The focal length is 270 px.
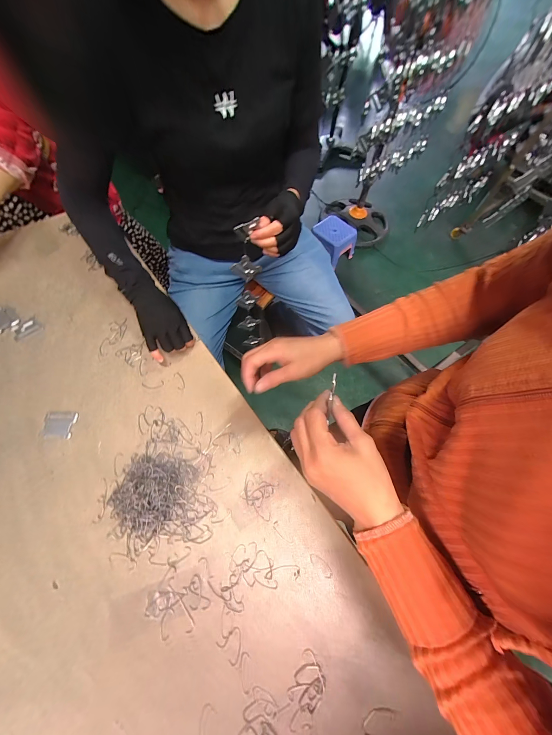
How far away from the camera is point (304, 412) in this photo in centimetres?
27.0

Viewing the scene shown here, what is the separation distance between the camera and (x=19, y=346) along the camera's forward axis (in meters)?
0.512

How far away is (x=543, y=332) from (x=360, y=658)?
0.440 metres

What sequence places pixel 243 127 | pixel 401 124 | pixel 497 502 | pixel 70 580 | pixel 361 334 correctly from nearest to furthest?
pixel 497 502 → pixel 361 334 → pixel 70 580 → pixel 243 127 → pixel 401 124

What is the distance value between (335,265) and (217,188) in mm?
1276

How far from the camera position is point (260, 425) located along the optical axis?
0.470 m

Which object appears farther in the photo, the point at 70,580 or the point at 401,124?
the point at 401,124

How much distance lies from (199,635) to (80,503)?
0.251 m

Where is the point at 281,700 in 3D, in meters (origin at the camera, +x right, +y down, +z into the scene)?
(0.007, 0.406, 0.329)

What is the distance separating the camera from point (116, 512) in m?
0.390

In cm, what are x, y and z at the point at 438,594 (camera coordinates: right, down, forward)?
(12.4, 17.4, 20.6)

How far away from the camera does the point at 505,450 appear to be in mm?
173

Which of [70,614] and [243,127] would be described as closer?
[70,614]

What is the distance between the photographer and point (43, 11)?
0.444 metres

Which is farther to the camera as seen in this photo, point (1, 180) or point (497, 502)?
point (1, 180)

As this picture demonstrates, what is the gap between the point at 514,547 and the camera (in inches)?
6.28

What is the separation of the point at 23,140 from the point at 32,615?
82.4cm

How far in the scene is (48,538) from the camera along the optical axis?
1.281ft

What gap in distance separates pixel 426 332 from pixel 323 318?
1.551 ft

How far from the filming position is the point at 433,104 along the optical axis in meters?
0.722

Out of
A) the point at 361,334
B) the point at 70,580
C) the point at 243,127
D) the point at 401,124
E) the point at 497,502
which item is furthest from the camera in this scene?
the point at 401,124

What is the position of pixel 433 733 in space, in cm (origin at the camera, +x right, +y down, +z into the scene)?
(18.8, 43.7, 32.1)

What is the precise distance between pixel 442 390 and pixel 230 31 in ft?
1.955
